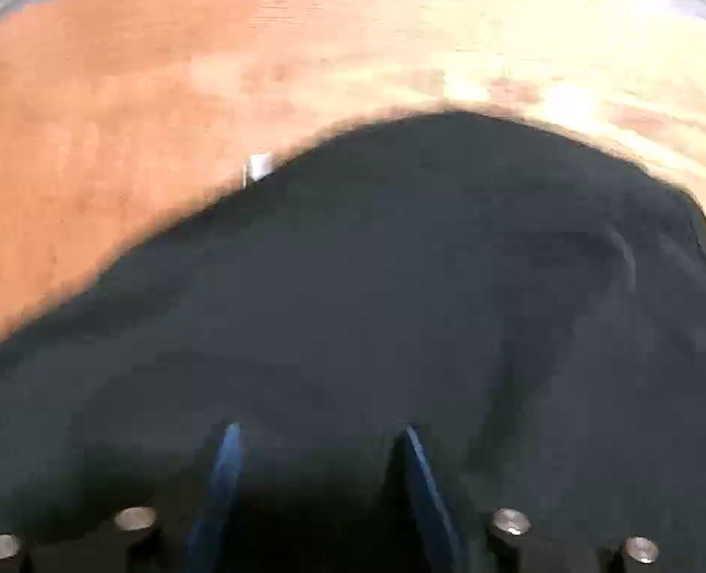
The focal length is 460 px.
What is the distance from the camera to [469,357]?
0.420 feet

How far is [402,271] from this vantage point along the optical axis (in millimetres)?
139

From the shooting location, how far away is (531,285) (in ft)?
0.450

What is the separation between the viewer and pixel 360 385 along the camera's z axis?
124 mm

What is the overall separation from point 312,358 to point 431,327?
0.035 metres

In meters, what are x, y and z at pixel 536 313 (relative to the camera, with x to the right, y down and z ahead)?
(0.056, 0.008, 0.133)

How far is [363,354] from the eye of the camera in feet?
0.419

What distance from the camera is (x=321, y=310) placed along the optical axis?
0.133 m

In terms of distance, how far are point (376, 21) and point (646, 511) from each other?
230mm

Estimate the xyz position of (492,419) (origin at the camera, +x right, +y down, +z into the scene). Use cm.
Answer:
(3.9, 3.6, 11.9)

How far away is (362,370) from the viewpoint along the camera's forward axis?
0.126m

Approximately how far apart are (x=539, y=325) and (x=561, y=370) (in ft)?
0.050

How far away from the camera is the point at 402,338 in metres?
0.130

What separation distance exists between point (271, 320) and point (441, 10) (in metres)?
0.186

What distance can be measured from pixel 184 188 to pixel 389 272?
86 millimetres

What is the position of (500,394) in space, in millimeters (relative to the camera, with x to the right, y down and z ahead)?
(42, 30, 122)

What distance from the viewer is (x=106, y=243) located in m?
0.158
